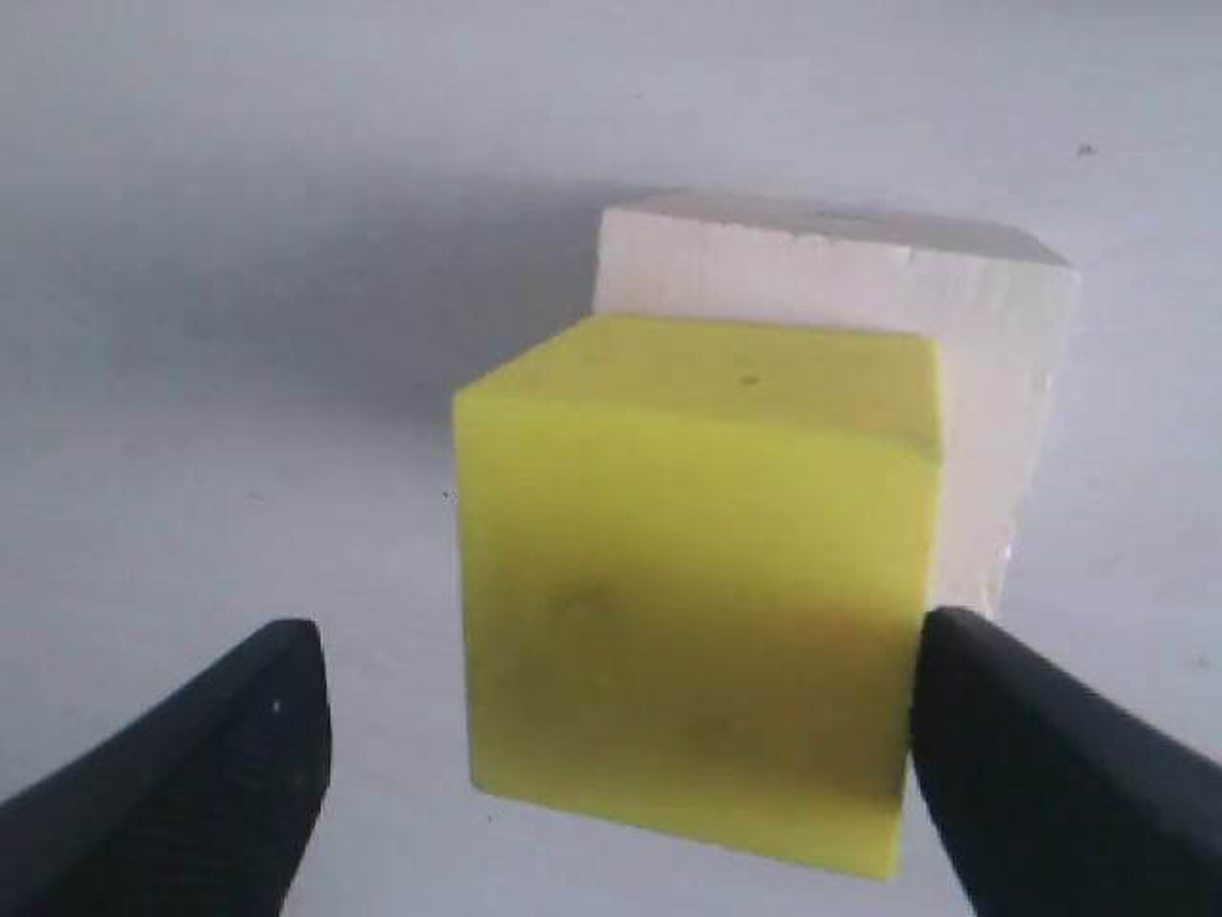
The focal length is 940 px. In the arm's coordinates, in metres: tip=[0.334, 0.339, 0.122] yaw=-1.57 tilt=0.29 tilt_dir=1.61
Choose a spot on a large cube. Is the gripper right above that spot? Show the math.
Large cube: pixel (955, 362)
Going straight down, the gripper lands at: (632, 655)
Offset right in the image ≈ 0.040 m
Offset up in the image ≈ 0.028 m
Image right, in the arm's axes = (cos(yaw), sin(yaw)) = (cos(-1.57), sin(-1.57)) = (0.001, -1.000)
Image up, in the arm's axes = (-sin(yaw), cos(yaw)) = (1.000, 0.001)
Move = offset right * image right + offset up * image up = 0.040 * (0.001, -1.000) + 0.028 * (1.000, 0.001) = (0.028, -0.040) m
Goal = tip + move = (0.334, 0.339) + (0.028, -0.040) = (0.362, 0.299) m
Distance to move = sqrt(0.028^2 + (-0.040)^2) = 0.049 m
Lined up (within 0.02 m)? 0.049 >= 0.02, so no
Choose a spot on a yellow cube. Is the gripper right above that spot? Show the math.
Yellow cube: pixel (699, 593)
Going straight down, the gripper lands at: (632, 655)
Offset right in the image ≈ 0.009 m
Offset up in the image ≈ 0.011 m
Image right, in the arm's axes = (cos(yaw), sin(yaw)) = (cos(-1.57), sin(-1.57)) = (0.001, -1.000)
Image up, in the arm's axes = (-sin(yaw), cos(yaw)) = (1.000, 0.001)
Move = offset right * image right + offset up * image up = 0.009 * (0.001, -1.000) + 0.011 * (1.000, 0.001) = (0.011, -0.009) m
Goal = tip + move = (0.334, 0.339) + (0.011, -0.009) = (0.345, 0.330) m
Distance to move = sqrt(0.011^2 + (-0.009)^2) = 0.014 m
Lined up (within 0.02 m)? 0.014 < 0.02, so yes
